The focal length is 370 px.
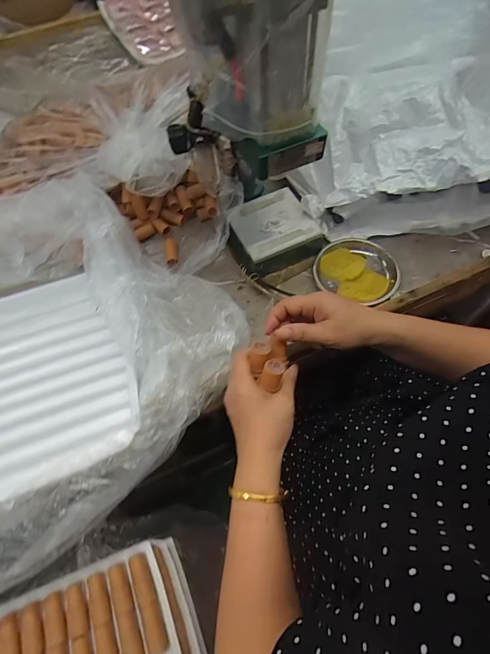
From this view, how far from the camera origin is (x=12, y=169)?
644 millimetres

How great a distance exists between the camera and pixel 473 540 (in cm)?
16.8

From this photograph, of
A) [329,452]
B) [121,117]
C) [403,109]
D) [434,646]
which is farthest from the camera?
[121,117]

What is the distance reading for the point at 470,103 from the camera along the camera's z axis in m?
0.566

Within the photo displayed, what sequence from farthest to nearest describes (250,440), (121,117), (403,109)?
(121,117)
(403,109)
(250,440)

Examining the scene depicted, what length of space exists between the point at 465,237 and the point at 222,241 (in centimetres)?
39.9

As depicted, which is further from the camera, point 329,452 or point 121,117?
point 121,117

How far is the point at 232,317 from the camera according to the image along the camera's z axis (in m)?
0.529

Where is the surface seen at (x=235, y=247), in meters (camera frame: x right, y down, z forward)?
(-0.015, -0.130, 0.603)

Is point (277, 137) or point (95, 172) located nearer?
point (277, 137)

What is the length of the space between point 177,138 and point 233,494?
0.475 meters

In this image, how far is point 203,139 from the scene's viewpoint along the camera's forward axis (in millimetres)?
482

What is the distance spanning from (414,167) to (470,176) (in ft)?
0.250

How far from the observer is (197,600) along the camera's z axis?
1.818 feet

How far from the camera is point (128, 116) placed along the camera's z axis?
1.971ft

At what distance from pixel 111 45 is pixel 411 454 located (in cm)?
138.7

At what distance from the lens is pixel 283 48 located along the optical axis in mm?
336

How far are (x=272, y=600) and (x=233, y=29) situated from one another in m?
0.516

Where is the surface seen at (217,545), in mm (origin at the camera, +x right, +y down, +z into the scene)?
(-49, 392, 656)

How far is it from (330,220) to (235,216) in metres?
0.161

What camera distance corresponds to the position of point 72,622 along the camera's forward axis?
1.571 ft

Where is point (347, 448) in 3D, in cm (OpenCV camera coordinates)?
(10.5, 12.5, 37.6)

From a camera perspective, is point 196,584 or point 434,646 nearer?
point 434,646
